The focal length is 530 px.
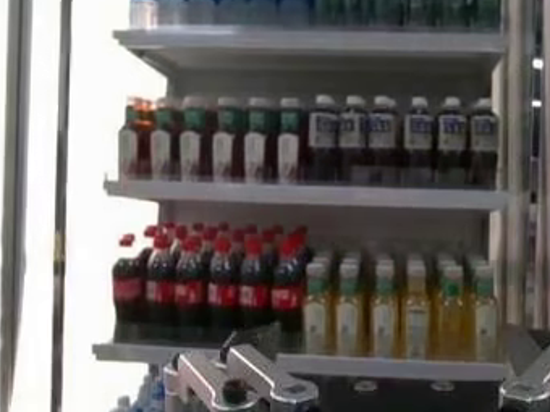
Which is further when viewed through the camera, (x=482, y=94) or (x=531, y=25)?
(x=482, y=94)

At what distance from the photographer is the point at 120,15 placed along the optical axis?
6.405 feet

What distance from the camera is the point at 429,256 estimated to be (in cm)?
125.3

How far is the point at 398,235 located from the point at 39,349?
137.1cm

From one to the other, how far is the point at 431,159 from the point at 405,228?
1.041 ft

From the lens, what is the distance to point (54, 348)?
116.7 cm

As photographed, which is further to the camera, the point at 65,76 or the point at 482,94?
the point at 482,94

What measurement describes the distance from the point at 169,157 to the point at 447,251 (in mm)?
705

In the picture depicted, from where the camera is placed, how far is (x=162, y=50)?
1301mm

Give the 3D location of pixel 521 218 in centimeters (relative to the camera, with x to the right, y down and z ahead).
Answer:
(52.2, 2.8, 105.6)

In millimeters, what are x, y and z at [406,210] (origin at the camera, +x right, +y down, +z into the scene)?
(358, 13, 1399)

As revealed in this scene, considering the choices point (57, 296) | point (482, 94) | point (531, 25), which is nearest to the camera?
point (531, 25)

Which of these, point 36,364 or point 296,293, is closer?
point 296,293

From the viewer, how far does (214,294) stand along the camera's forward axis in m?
1.192

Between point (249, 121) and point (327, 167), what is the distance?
0.666ft

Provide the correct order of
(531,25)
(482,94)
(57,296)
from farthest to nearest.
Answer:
1. (482,94)
2. (57,296)
3. (531,25)

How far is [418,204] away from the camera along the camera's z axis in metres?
1.086

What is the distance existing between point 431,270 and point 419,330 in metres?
0.150

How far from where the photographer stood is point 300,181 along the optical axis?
119.1cm

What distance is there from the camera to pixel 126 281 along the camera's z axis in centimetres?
123.7

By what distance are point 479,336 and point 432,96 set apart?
66.8 cm

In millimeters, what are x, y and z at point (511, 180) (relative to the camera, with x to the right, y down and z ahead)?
(518, -56, 1094)

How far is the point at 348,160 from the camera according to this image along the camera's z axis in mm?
1164
